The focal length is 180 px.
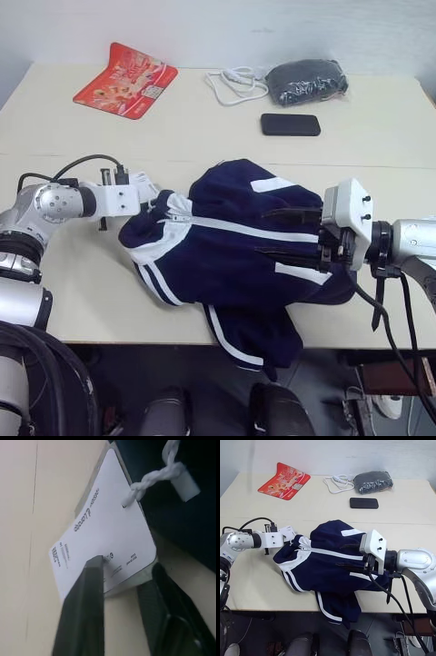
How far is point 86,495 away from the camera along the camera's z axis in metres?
0.130

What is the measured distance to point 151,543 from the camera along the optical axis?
0.261 feet

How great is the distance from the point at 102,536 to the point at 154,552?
3.8 cm

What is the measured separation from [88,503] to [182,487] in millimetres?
64

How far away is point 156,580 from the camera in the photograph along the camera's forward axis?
72mm

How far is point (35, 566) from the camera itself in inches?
7.81

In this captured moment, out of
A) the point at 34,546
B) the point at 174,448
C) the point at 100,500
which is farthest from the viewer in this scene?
the point at 34,546

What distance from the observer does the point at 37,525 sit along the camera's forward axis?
8.04 inches

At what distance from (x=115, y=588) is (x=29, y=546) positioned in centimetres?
15.7

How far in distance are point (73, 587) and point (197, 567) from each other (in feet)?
0.186

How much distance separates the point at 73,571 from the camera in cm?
13.3

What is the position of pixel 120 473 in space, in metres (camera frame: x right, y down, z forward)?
(0.006, -0.039, 0.092)

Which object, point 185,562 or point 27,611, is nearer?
point 185,562

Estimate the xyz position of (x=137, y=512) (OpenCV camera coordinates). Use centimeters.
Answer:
(1.4, -1.7, 8.3)

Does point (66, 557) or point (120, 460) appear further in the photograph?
point (66, 557)

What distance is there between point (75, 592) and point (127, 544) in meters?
0.036

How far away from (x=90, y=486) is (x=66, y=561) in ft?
0.200

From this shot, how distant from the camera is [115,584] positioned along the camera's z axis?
96mm

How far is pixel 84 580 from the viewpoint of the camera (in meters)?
0.070

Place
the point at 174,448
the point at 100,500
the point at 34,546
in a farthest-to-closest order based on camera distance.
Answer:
the point at 34,546
the point at 100,500
the point at 174,448

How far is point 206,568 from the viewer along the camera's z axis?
0.273 feet

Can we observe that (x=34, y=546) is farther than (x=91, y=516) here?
Yes

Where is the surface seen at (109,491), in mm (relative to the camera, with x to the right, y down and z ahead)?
(1, -32, 101)
